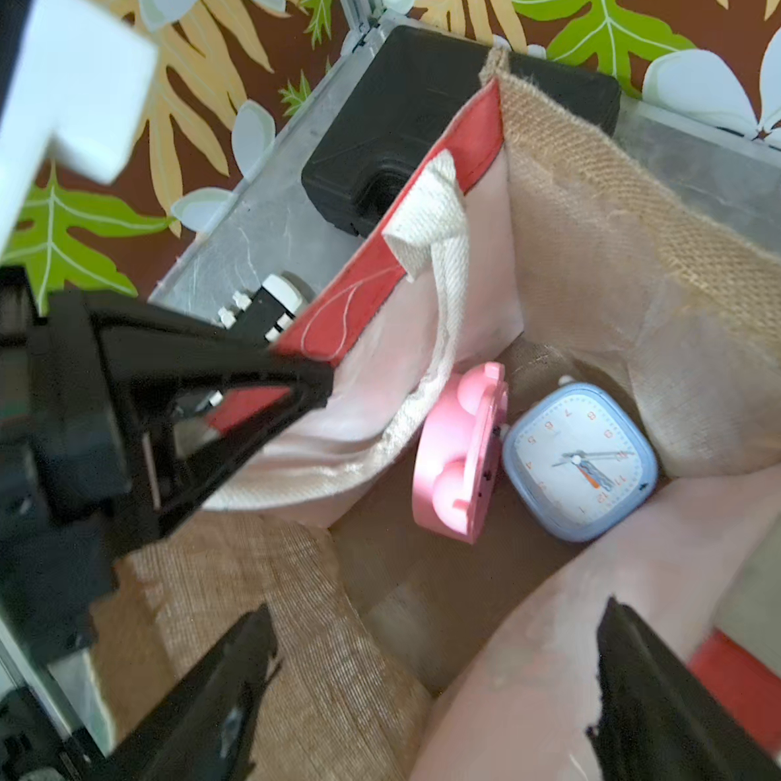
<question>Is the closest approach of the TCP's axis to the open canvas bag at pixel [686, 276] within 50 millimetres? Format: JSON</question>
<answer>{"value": false}</answer>
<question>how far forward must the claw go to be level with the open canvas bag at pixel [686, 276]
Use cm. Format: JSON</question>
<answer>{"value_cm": 9.5}</answer>
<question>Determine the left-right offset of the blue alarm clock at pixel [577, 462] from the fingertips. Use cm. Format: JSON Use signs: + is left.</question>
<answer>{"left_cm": -10.7}</answer>
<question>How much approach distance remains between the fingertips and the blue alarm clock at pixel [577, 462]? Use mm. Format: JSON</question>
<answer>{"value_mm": 197}</answer>
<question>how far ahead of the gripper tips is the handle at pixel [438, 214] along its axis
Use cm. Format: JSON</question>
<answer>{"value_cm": 10.7}</answer>
